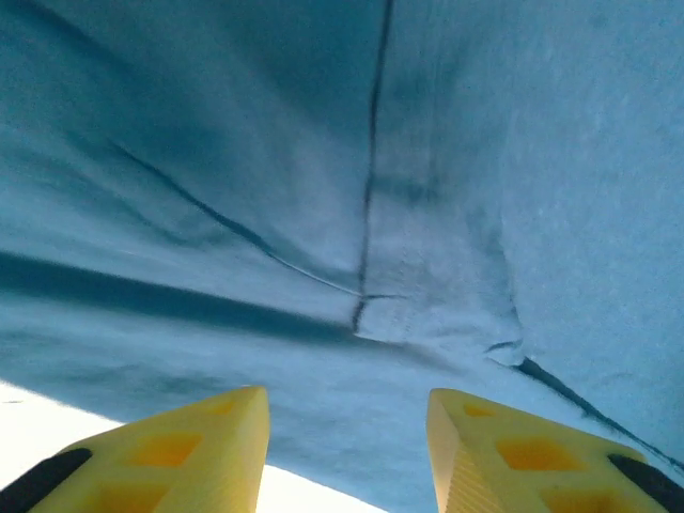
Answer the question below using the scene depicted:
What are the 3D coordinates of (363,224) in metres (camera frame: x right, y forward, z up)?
(0.008, 0.157, 0.012)

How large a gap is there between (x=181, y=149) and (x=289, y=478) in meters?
0.154

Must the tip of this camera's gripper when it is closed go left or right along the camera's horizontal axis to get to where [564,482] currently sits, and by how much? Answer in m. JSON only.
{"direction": "right", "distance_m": 0.030}

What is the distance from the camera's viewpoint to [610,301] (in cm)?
22.6

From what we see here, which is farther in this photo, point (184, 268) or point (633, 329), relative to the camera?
point (633, 329)

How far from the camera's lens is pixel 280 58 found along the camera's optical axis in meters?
0.126

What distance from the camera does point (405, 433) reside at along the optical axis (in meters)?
0.208

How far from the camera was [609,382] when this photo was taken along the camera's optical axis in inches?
10.05

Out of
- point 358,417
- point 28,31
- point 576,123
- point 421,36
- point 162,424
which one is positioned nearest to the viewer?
point 162,424

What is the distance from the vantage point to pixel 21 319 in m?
0.129

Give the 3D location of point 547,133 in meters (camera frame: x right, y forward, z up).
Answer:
(0.085, 0.170, 0.050)

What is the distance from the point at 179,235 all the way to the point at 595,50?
0.173 metres

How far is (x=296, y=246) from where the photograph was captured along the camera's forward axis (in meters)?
0.151

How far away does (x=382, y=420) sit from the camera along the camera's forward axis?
199 millimetres

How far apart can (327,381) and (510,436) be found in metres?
0.116

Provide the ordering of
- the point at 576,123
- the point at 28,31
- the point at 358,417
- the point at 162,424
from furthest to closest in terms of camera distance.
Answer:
the point at 358,417 → the point at 576,123 → the point at 28,31 → the point at 162,424

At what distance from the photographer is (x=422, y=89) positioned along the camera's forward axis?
145mm

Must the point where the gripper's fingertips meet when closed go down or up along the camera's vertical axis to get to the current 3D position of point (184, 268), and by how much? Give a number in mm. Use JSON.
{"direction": "up", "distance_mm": 30}

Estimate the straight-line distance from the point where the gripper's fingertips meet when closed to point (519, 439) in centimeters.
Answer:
3.7

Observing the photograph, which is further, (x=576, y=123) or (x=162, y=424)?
(x=576, y=123)

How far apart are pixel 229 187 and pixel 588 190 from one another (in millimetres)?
159

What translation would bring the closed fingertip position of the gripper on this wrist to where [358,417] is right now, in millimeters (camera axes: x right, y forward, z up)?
(6, 100, -41)

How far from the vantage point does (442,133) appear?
0.154 m

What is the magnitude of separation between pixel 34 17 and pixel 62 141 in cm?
3.0

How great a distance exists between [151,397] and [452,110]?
0.504 ft

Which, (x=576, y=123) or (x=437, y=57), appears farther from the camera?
(x=576, y=123)

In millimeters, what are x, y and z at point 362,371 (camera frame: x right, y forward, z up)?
(9, 183, -51)
